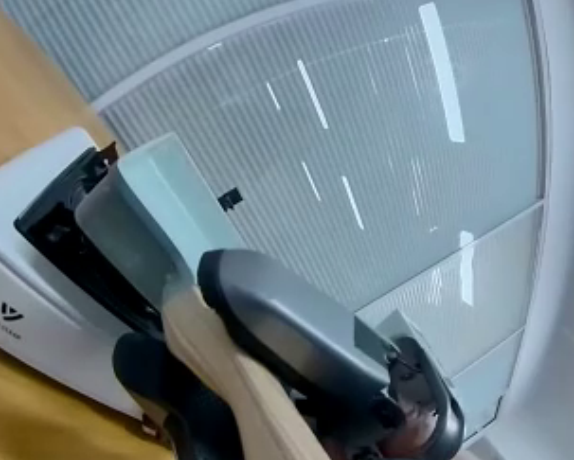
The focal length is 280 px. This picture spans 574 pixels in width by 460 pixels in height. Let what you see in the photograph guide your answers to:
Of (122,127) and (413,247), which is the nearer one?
(122,127)

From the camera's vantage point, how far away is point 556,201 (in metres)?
1.30

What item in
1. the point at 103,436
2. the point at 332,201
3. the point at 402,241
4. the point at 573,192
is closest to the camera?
the point at 103,436

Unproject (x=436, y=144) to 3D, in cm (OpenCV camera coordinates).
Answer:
(53.6, -34.7, 101.6)

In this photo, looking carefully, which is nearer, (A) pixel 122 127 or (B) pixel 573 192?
(A) pixel 122 127

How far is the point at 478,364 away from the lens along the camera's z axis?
165.5 centimetres

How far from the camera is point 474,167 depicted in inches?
42.81

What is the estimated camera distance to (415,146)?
1.00 m

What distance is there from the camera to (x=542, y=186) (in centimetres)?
123.1

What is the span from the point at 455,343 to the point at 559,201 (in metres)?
1.11

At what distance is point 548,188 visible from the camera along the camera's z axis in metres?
1.22

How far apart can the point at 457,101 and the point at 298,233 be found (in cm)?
77.2

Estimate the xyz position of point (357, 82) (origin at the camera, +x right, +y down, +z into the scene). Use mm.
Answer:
(200, -471, 892)

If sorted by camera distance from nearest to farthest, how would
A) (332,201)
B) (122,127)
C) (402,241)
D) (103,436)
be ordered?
(103,436) < (122,127) < (332,201) < (402,241)

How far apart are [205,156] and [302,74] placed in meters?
0.36

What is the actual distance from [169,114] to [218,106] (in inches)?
5.26

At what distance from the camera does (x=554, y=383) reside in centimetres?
185.6

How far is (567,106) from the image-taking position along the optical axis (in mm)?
1113

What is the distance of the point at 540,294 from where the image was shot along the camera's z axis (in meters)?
1.57

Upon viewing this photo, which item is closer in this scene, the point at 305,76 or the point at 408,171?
the point at 305,76

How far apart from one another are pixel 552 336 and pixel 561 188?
163.8cm

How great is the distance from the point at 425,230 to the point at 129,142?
1.07 metres

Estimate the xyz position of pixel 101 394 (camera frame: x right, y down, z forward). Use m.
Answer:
(-0.143, 0.108, 0.173)
